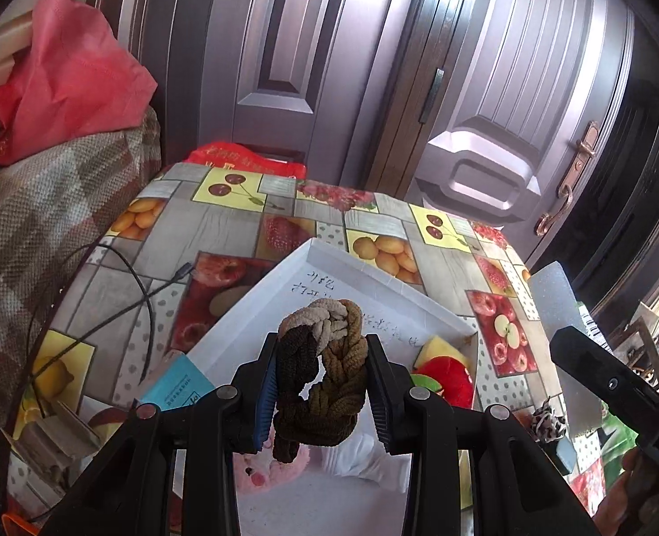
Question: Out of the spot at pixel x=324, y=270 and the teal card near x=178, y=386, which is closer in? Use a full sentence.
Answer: In the depth comparison of the spot at pixel x=324, y=270 and the teal card near x=178, y=386, the closer one is the teal card near x=178, y=386.

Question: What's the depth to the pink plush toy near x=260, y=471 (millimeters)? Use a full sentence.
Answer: The camera is separated from the pink plush toy near x=260, y=471 by 147 mm.

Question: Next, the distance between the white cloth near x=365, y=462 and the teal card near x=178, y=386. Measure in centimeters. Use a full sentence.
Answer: As the crow flies, the white cloth near x=365, y=462 to the teal card near x=178, y=386 is 15.2 cm.

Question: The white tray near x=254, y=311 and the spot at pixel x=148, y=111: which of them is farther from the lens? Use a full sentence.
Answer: Comparing how far the white tray near x=254, y=311 and the spot at pixel x=148, y=111 are from the camera, the farther is the spot at pixel x=148, y=111.

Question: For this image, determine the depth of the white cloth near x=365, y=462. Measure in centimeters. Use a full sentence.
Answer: From the lens, the white cloth near x=365, y=462 is about 17.4 cm away.

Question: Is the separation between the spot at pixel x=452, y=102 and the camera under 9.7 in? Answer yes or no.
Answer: No

